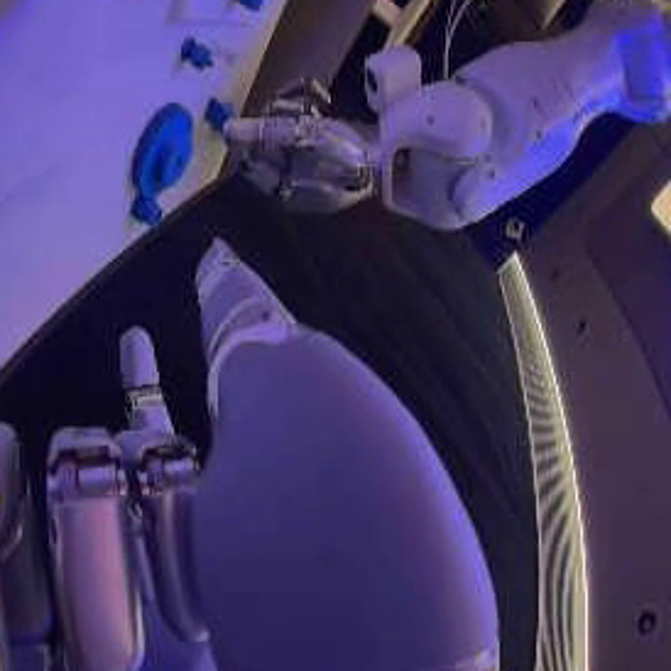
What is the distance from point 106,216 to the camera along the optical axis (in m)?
0.192

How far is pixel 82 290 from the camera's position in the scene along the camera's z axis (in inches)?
8.14

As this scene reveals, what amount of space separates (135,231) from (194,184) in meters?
0.096

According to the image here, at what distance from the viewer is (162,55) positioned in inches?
6.12

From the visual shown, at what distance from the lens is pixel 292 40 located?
0.332m

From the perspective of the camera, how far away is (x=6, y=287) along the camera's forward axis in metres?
0.117

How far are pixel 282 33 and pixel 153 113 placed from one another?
18.7cm

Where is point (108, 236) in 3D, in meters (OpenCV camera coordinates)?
(-0.168, -0.068, 0.210)

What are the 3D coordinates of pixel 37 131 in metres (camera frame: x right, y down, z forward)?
(-0.115, -0.077, 0.091)

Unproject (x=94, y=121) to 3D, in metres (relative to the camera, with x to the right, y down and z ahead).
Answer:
(-0.116, -0.097, 0.129)

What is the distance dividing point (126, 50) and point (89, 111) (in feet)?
0.105

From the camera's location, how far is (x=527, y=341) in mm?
1988

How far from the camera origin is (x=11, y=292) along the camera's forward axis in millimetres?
123

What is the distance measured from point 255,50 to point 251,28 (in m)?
0.035

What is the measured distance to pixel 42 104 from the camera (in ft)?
0.283

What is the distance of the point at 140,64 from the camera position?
14.1cm

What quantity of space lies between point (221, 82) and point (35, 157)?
0.614 ft
